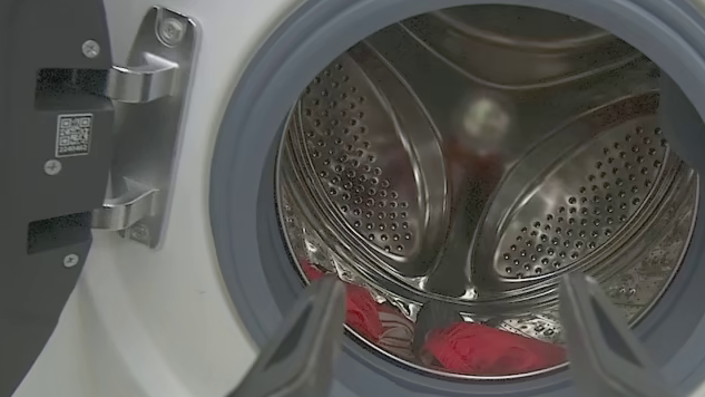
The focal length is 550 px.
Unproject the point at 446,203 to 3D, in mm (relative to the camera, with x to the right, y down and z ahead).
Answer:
(124, 7, 734)

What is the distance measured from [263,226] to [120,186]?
0.083 m

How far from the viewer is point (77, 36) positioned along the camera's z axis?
0.268 m

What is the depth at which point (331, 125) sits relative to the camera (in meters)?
0.743

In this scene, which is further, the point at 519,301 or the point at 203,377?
the point at 519,301

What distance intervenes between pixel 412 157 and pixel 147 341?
413 millimetres

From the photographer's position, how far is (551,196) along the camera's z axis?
2.290 feet

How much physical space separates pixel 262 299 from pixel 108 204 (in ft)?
0.346

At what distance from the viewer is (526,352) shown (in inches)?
18.73

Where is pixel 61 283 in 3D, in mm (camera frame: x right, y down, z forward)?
(-153, 47, 322)

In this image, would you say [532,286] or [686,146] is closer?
[686,146]

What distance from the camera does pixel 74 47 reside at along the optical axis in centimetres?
27.0

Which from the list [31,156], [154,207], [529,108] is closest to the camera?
[31,156]

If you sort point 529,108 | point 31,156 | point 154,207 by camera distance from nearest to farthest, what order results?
point 31,156 < point 154,207 < point 529,108

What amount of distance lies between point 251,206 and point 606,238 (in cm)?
53.2

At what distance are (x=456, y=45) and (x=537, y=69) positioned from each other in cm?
10.0

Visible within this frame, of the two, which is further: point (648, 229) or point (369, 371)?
point (648, 229)

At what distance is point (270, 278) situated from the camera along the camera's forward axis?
1.246ft

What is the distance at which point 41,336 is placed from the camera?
325mm

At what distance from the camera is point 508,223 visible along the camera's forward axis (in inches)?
28.54

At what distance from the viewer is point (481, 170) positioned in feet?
2.317

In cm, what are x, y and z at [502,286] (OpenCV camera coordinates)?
(21.2, 12.5, 75.9)

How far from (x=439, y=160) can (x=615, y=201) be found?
0.789 ft
